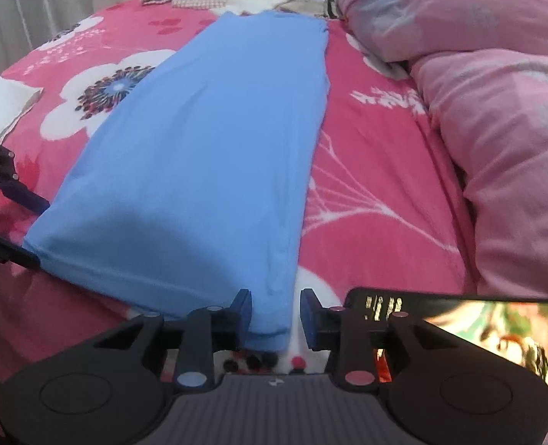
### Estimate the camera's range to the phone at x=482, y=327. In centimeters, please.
It's about 12.7 cm away.

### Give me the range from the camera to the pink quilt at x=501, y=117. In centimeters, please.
That's 15.7 cm.

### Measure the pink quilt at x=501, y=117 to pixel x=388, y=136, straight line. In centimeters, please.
Looks like 13.7 cm.

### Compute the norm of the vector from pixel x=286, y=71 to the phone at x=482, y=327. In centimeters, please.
Roughly 34.2 cm.

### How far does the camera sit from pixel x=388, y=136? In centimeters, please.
The depth is 28.4 cm.

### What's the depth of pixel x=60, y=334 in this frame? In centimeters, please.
Estimated at 16.2 cm.

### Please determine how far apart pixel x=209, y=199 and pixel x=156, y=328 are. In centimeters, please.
Roughly 15.2 cm in a straight line.

